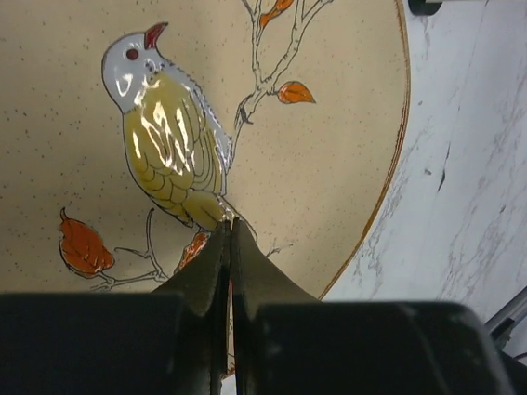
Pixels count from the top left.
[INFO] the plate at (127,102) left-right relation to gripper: Left
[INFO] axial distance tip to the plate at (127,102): 10 mm
